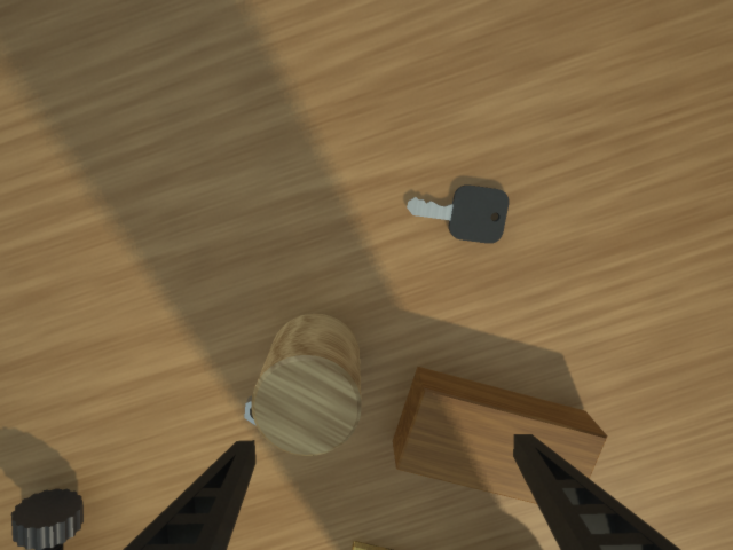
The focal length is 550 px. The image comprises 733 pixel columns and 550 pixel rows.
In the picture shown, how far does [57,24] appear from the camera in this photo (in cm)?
21.9

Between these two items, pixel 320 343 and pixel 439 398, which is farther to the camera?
pixel 439 398

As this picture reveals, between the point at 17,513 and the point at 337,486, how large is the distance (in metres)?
0.14

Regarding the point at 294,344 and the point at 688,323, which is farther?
the point at 688,323

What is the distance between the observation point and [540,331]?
25.4 centimetres

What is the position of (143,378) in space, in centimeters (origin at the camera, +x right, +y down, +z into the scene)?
(-10.3, 4.8, 25.5)

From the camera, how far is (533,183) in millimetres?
238

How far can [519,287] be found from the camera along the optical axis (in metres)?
0.25

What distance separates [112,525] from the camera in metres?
0.27

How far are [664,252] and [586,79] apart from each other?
85 millimetres

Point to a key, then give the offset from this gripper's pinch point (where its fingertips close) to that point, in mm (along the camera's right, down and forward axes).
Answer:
(469, 213), offset (41, -62, 124)

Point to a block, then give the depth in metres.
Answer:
(481, 432), 0.237 metres

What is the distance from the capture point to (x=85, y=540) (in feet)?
0.90

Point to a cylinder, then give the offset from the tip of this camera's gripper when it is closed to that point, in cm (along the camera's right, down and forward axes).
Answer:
(309, 386), offset (-2.4, 0.5, 8.7)

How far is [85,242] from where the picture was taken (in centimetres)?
23.9

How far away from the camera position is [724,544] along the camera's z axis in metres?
0.28

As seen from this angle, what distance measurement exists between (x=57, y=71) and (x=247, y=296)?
120 millimetres

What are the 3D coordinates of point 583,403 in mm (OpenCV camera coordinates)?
(104, 62, 263)

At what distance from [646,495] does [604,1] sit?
0.762ft

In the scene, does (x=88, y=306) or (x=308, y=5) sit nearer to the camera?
(x=308, y=5)
